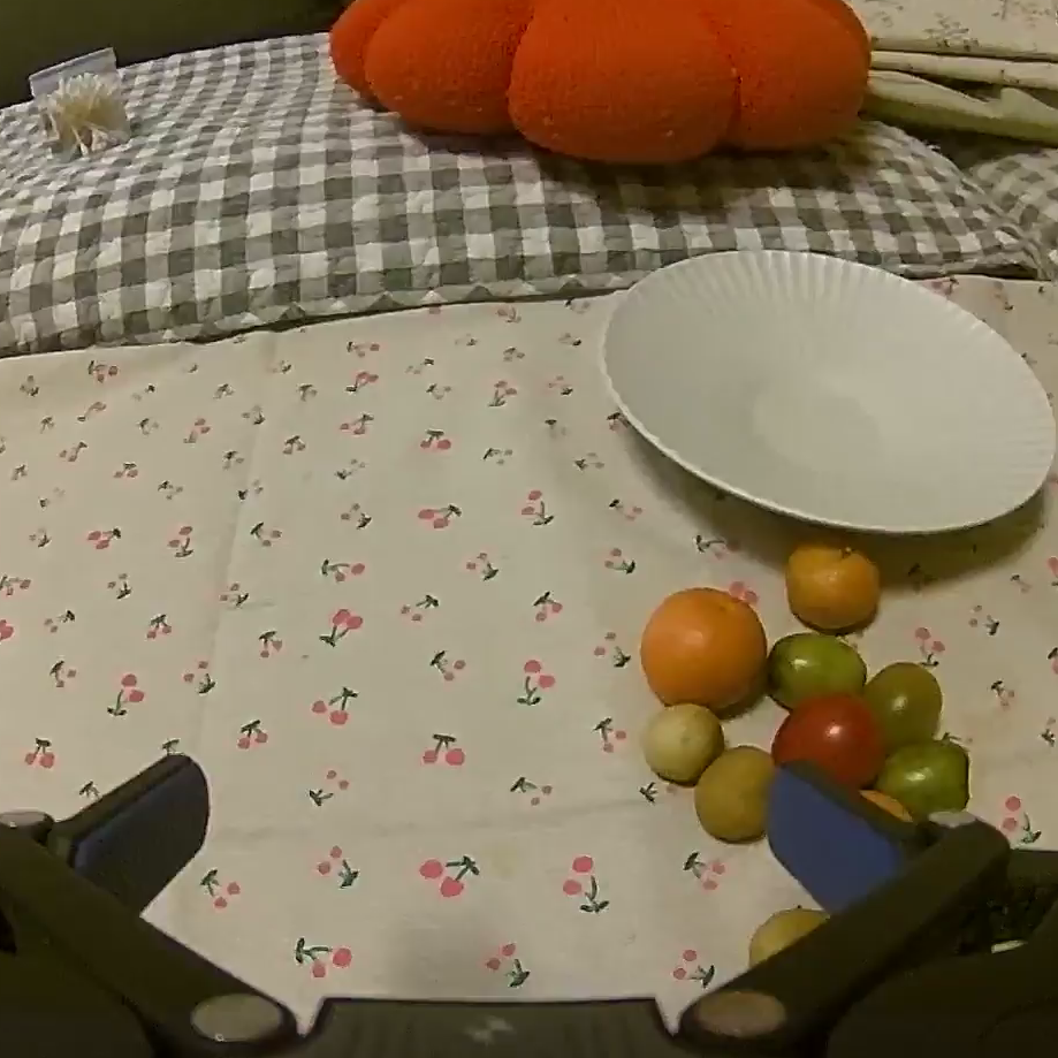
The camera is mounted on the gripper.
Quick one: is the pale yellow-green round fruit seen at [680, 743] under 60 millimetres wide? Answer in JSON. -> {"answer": true}
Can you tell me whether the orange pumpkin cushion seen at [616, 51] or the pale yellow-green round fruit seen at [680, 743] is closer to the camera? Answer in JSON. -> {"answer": "pale yellow-green round fruit"}
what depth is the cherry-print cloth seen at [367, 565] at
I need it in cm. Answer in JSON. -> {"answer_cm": 34.1}
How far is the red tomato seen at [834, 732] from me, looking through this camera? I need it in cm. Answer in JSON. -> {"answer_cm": 24.3}
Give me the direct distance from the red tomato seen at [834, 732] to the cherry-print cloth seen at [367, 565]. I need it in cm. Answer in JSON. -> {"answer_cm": 18.9}
